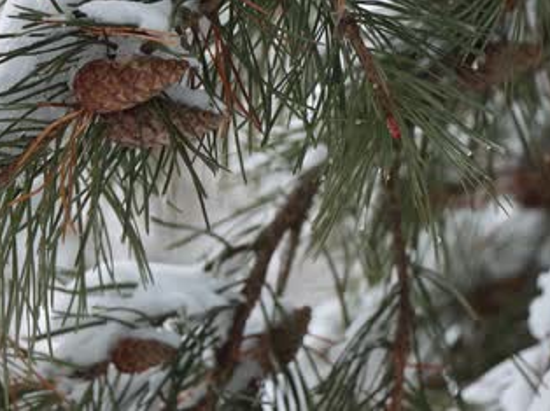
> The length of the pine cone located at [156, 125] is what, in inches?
1.9 inches
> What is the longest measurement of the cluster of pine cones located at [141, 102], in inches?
2.3 inches
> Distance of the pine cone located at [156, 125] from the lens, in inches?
30.6 inches
